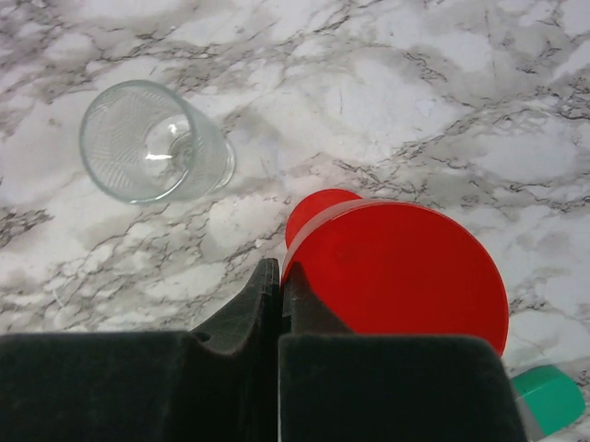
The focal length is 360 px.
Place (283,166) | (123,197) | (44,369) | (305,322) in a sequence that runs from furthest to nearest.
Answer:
(283,166) → (123,197) → (305,322) → (44,369)

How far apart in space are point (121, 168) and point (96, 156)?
0.020m

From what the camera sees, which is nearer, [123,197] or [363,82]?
[123,197]

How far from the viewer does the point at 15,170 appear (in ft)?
1.054

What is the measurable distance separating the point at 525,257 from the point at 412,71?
181 mm

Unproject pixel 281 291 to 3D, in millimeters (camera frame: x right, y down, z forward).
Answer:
(-5, 21, 112)

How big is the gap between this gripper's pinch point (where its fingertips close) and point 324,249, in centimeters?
2.1

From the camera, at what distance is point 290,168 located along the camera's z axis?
1.004 ft

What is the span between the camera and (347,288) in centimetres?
16.1

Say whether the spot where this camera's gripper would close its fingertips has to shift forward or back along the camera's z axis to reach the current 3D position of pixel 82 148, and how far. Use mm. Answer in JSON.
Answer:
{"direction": "forward", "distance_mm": 49}

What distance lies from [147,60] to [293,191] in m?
0.168

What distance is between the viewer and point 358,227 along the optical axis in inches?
6.14

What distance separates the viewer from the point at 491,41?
0.947 feet

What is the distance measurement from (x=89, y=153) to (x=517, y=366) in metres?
0.362

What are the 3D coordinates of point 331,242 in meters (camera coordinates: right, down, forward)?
(0.015, 0.008, 0.158)

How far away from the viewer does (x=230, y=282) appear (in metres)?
0.317

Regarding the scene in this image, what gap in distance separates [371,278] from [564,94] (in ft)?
0.848

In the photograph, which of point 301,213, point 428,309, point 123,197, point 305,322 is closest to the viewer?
point 305,322

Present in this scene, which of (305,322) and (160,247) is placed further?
(160,247)

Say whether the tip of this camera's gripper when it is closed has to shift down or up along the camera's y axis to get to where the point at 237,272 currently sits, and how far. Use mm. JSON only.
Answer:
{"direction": "down", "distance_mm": 23}

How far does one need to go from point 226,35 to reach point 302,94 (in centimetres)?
8.1

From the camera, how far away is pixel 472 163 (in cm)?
29.6

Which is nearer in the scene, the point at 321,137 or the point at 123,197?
the point at 123,197

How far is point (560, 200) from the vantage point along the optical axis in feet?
0.966

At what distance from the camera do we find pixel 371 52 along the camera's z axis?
295 mm

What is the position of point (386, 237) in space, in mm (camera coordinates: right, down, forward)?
(38, 6, 156)

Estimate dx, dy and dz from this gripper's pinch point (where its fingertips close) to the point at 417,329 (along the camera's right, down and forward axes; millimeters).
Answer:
(57, 26, 5)
